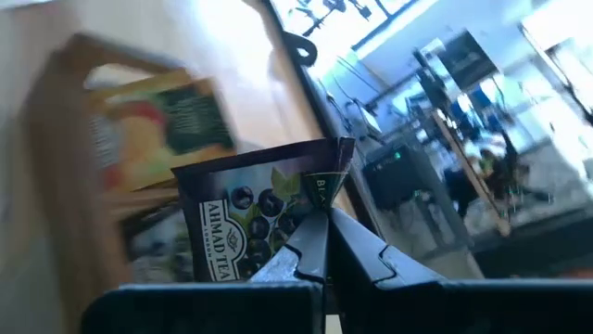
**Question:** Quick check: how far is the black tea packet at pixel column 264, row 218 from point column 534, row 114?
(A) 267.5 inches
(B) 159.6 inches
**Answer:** (B) 159.6 inches

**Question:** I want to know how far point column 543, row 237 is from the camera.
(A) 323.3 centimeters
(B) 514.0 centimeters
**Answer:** (A) 323.3 centimeters

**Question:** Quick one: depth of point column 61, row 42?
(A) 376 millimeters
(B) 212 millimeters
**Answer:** (B) 212 millimeters

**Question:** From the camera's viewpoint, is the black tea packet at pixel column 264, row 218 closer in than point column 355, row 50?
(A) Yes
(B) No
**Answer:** (A) Yes

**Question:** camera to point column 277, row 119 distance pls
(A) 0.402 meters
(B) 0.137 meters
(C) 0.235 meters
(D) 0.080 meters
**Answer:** (A) 0.402 meters

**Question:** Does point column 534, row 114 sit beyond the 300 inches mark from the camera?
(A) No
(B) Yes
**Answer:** (A) No

